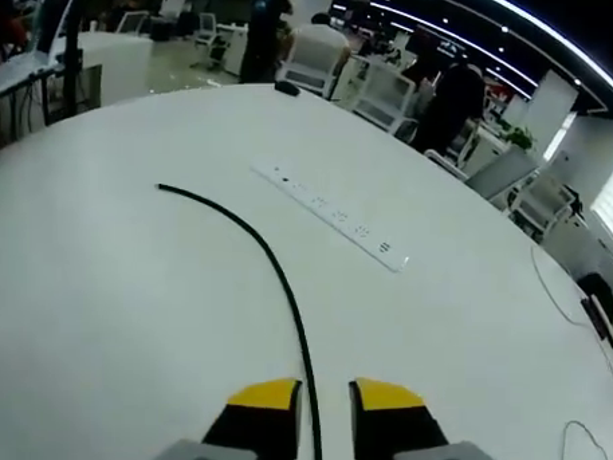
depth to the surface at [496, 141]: 2.28 m
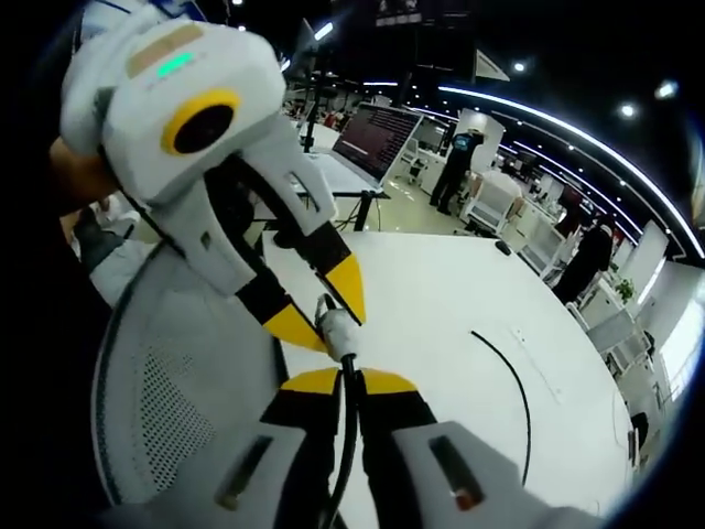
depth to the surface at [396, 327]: 0.44 m
